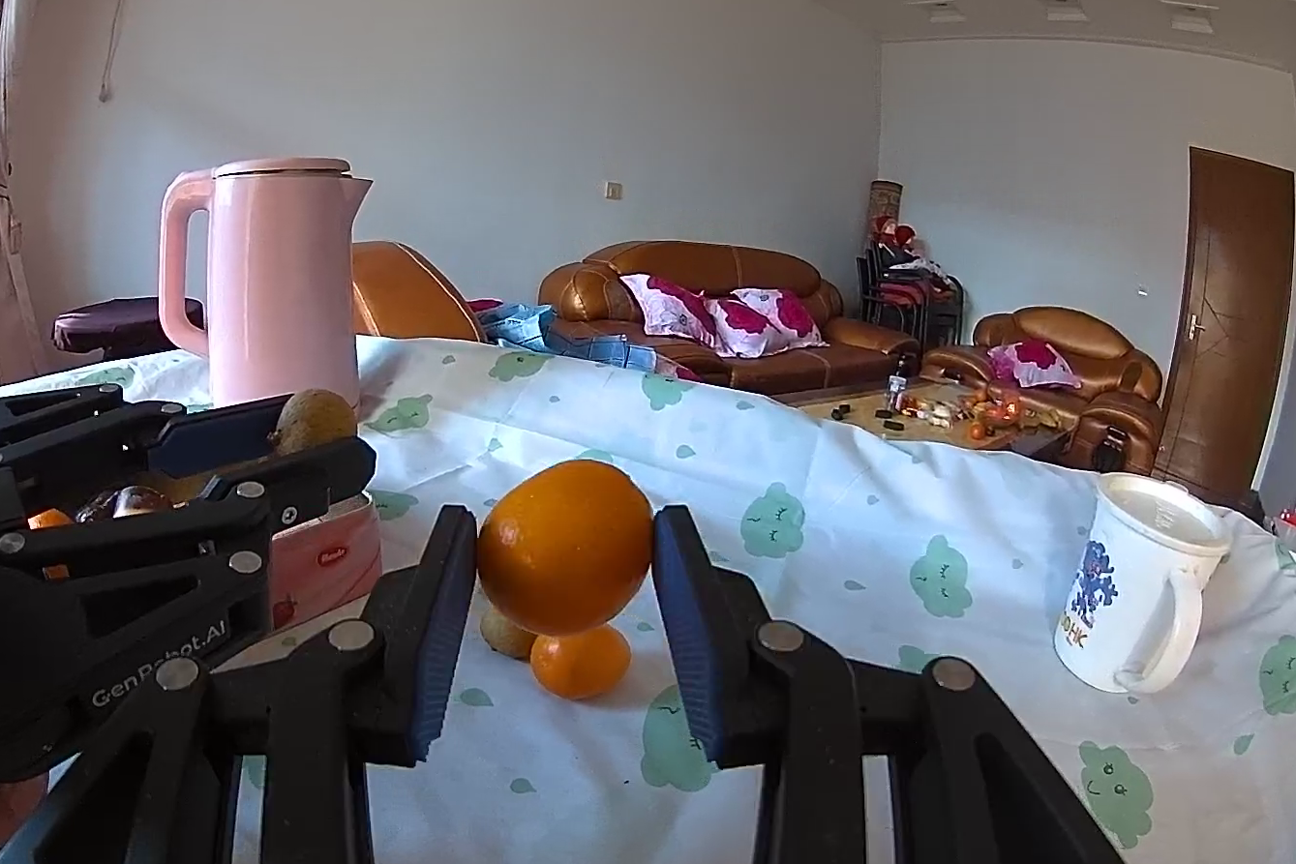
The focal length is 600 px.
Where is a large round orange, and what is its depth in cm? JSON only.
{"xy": [565, 542], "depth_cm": 11.0}
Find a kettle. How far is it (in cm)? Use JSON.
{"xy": [281, 219], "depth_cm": 41.4}
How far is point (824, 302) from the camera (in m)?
3.42
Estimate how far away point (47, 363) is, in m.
1.76
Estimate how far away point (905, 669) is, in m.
0.22
